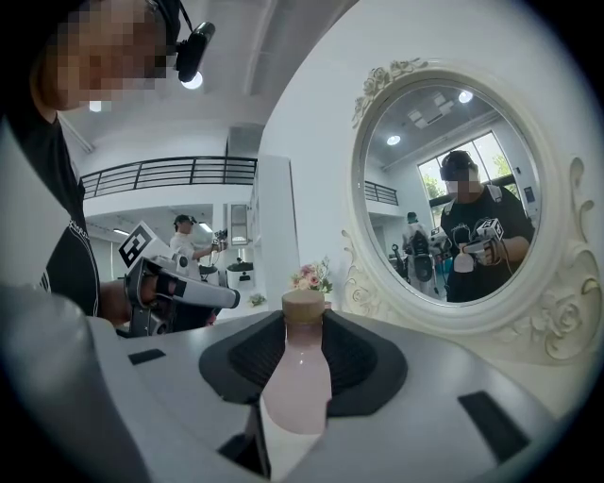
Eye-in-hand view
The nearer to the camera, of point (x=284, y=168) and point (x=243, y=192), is point (x=284, y=168).
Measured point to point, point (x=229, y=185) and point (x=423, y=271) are 367.4 cm apart.
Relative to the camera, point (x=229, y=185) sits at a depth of 301.0 cm.
